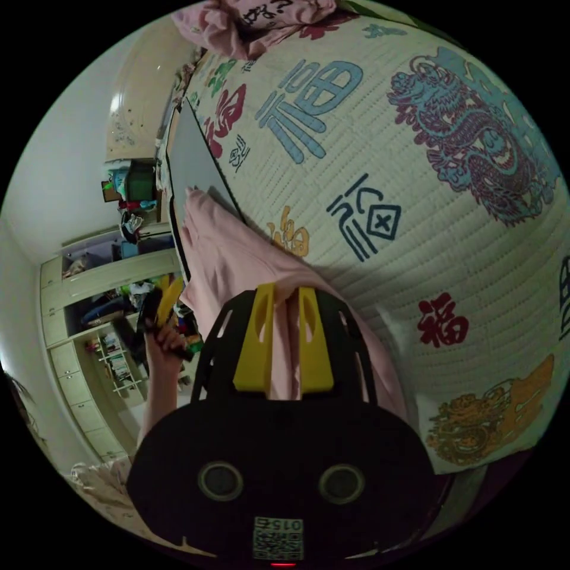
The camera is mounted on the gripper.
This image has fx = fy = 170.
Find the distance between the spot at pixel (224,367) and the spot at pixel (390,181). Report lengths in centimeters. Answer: The distance is about 15.2 centimeters.
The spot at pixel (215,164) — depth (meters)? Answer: Its depth is about 0.257 meters.
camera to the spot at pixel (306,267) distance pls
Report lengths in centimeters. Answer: About 17.1 centimeters from the camera.
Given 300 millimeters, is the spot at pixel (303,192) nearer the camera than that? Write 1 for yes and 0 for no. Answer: 1
